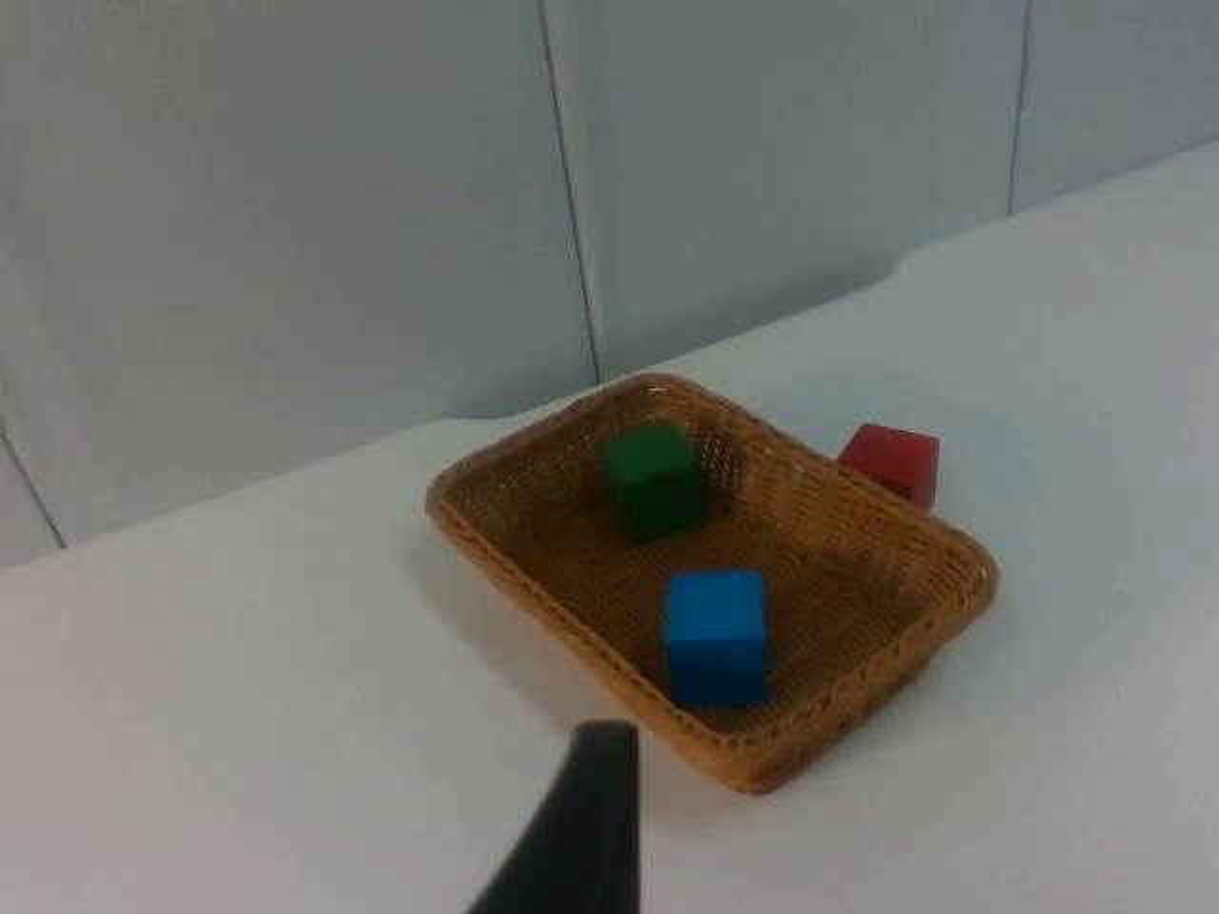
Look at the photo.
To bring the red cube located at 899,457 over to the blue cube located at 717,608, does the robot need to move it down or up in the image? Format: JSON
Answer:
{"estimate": "down"}
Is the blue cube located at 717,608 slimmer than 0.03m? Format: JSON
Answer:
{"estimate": false}
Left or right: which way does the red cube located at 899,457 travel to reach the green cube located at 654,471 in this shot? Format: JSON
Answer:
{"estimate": "left"}
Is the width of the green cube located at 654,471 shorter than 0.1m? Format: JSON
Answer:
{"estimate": true}
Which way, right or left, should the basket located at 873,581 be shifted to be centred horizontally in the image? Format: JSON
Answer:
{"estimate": "left"}
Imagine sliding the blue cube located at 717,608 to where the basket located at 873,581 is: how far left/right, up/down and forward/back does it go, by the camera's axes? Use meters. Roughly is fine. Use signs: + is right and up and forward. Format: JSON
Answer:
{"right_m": 0.09, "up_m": 0.01, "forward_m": 0.06}
